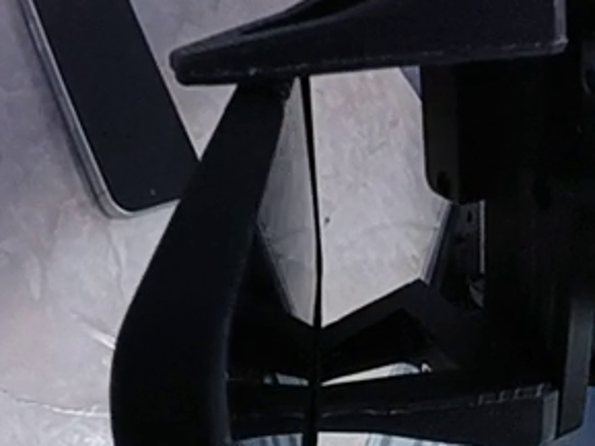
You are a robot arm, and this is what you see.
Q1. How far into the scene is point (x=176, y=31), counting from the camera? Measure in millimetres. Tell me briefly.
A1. Roughly 410mm.

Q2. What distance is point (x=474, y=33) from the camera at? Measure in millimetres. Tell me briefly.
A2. I'd say 134mm.

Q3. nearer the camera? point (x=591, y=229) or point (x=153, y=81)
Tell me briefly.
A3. Should be point (x=591, y=229).

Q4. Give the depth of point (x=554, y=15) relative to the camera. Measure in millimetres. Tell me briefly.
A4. The depth is 132mm.

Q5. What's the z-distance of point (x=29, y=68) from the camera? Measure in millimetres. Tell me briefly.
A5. The camera is 316mm from point (x=29, y=68).

